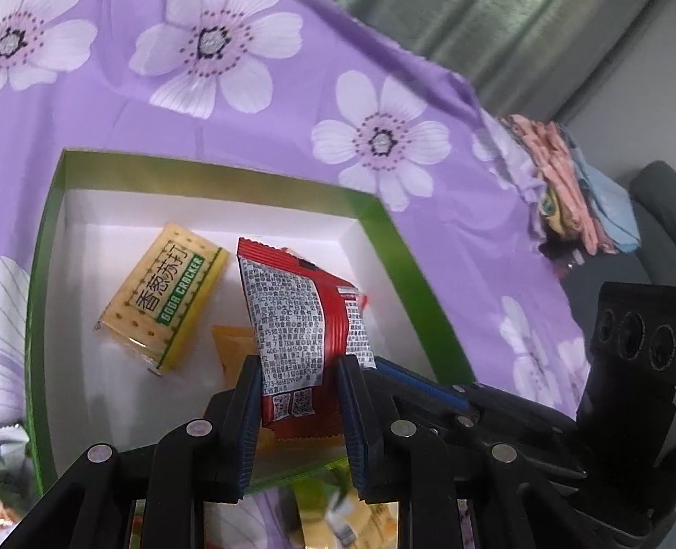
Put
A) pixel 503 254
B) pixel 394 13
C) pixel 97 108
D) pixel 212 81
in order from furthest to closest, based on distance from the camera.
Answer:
pixel 394 13 > pixel 503 254 > pixel 212 81 > pixel 97 108

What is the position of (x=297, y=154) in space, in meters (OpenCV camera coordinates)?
(-0.053, -0.164, 0.437)

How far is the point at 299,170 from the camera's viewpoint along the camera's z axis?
1.352 feet

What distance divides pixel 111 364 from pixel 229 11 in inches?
16.70

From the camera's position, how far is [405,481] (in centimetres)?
6.4

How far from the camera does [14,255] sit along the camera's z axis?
5.60 inches

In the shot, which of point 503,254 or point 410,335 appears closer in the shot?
point 410,335

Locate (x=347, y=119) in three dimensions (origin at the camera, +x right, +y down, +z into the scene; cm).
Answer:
(1.9, -23.2, 46.8)

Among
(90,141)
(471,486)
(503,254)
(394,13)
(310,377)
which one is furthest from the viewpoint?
(394,13)

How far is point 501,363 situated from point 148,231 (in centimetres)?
43.6

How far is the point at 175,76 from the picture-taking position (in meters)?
0.346

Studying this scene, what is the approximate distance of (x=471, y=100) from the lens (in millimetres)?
501

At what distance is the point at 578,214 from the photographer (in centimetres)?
64.8

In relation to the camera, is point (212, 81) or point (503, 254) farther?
point (503, 254)

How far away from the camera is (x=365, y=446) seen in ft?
0.237

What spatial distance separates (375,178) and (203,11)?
1.140 ft

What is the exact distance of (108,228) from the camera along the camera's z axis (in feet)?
0.681

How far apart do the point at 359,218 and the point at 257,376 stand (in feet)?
0.824

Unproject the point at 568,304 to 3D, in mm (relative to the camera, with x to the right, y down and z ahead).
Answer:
(580, 72, 697)

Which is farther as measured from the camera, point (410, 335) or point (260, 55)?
point (260, 55)

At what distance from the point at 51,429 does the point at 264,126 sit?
1.421ft

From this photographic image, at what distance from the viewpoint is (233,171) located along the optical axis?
224mm

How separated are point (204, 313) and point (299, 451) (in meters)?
0.114
